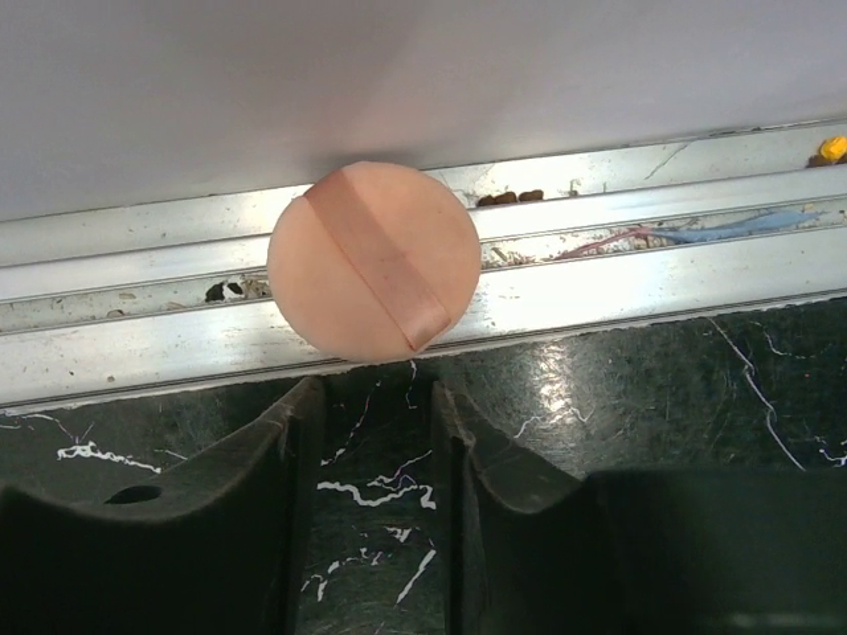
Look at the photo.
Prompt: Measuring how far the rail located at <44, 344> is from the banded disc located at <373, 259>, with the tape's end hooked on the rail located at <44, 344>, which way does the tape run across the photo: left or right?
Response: right

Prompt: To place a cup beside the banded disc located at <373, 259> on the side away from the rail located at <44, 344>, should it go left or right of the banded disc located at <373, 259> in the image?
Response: right

